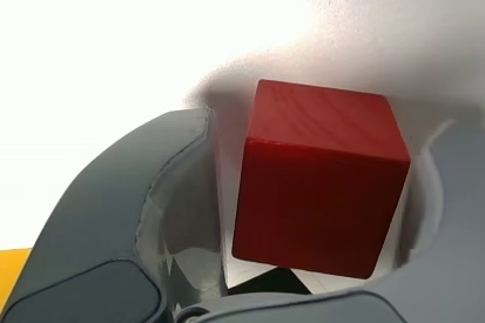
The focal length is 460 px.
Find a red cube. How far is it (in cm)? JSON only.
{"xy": [324, 157], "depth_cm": 11.0}
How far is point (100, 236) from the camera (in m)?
0.080
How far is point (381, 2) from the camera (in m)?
0.128
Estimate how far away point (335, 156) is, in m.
0.110
